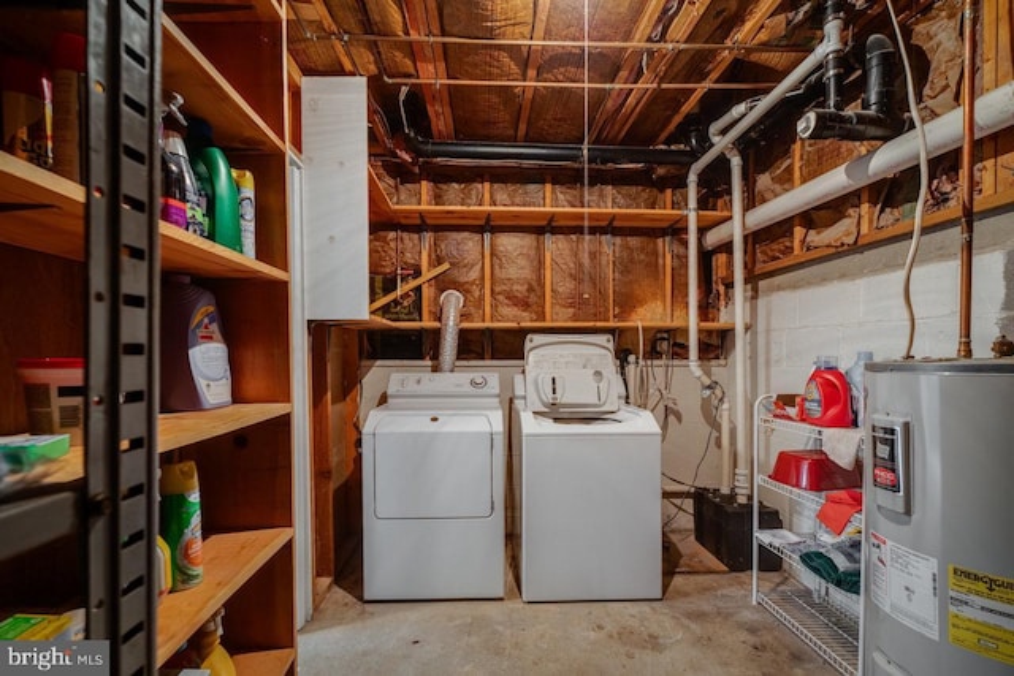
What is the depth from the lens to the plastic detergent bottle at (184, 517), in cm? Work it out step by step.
Edge pixels: (179, 462), (181, 591)
Real span across the view ≈ 25.2 cm
Apparent span = √((181 − 179)² + (591 − 462)²) = 129 px
Focal length ≈ 450 px
Depth = focal length × real span ÷ apparent span = 450 × 25.2 ÷ 129 = 87.9 cm
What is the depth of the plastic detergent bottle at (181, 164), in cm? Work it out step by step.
Edge pixels: (181, 96), (186, 230)
Real span across the view ≈ 26.2 cm
Apparent span = √((186 − 181)² + (230 − 96)²) = 134 px
Depth = focal length × real span ÷ apparent span = 450 × 26.2 ÷ 134 = 88.0 cm
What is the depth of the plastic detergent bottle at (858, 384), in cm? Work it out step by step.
Edge pixels: (868, 350), (855, 426)
Real span across the view ≈ 30.0 cm
Apparent span = √((868 − 855)² + (426 − 350)²) = 77 px
Depth = focal length × real span ÷ apparent span = 450 × 30.0 ÷ 77 = 175.3 cm
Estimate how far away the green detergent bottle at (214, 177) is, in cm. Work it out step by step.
Edge pixels: (200, 118), (231, 249)
Real span across the view ≈ 29.0 cm
Apparent span = √((231 − 200)² + (249 − 118)²) = 135 px
Depth = focal length × real span ÷ apparent span = 450 × 29.0 ÷ 135 = 96.7 cm
